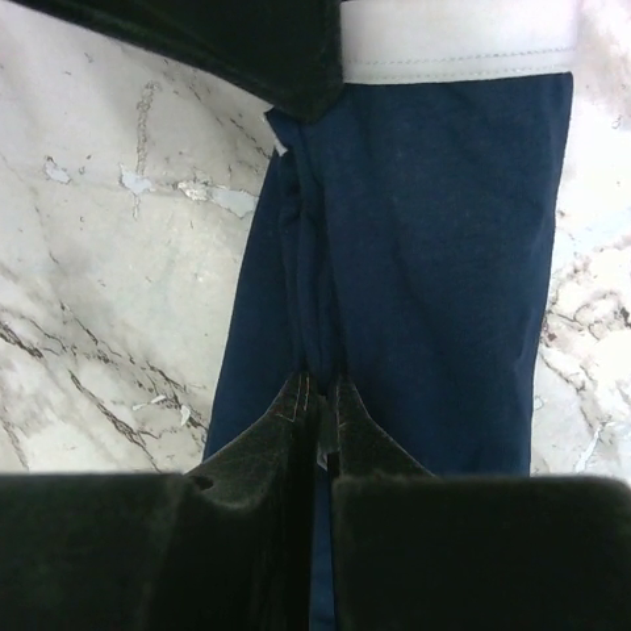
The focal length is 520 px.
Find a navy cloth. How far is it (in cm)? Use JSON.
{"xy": [398, 250], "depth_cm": 12.7}
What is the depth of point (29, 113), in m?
0.149
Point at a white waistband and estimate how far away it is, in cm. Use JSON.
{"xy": [396, 40], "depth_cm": 10.8}
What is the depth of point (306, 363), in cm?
14.2
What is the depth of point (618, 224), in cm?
14.3
